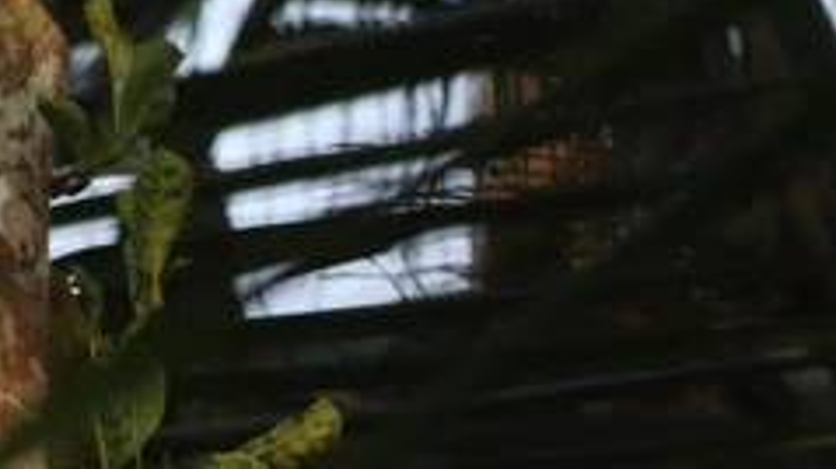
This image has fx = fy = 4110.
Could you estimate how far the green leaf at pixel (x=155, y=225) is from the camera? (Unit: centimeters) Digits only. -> 293
